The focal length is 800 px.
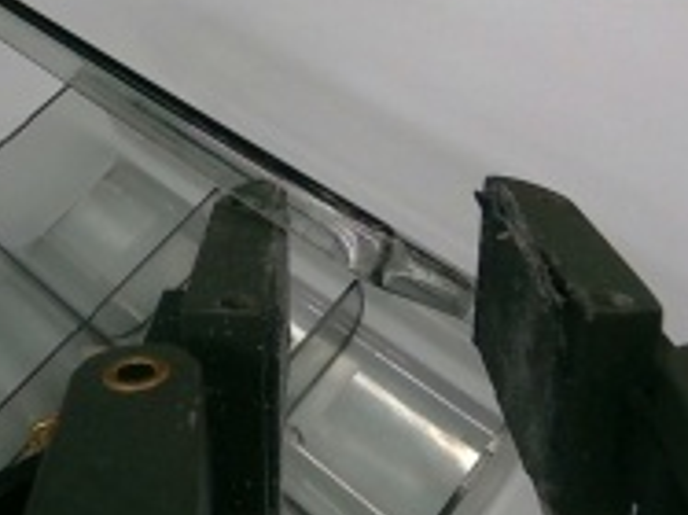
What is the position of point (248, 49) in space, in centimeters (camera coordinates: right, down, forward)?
(-3.9, -8.5, 32.2)

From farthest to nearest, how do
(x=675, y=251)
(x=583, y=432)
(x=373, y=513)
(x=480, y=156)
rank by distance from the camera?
(x=480, y=156), (x=675, y=251), (x=373, y=513), (x=583, y=432)

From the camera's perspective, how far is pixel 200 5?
1.116 ft

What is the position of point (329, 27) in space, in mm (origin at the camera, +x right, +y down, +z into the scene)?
(-6, -94, 322)

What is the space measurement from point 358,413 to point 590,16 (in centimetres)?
17.8

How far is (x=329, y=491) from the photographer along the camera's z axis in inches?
8.90

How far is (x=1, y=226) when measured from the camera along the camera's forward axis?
26.9 centimetres

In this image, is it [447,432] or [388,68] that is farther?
[388,68]

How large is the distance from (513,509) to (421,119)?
0.454 ft

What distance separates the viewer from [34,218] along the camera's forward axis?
11.02 inches

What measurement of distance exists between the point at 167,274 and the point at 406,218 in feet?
0.269

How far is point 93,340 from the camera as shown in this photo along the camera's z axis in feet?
0.800

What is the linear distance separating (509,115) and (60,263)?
0.550ft

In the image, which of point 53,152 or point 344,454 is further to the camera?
point 53,152

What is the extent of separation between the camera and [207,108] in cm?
30.7

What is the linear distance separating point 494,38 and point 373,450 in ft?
0.544

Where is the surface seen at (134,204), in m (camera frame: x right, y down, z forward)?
(-0.076, -0.020, 0.288)

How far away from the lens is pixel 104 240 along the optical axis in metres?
0.282

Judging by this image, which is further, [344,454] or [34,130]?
[34,130]

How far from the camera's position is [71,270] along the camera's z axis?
0.910ft

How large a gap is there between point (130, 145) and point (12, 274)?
6.3 cm

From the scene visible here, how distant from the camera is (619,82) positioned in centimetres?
28.5

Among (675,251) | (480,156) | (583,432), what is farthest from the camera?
(480,156)
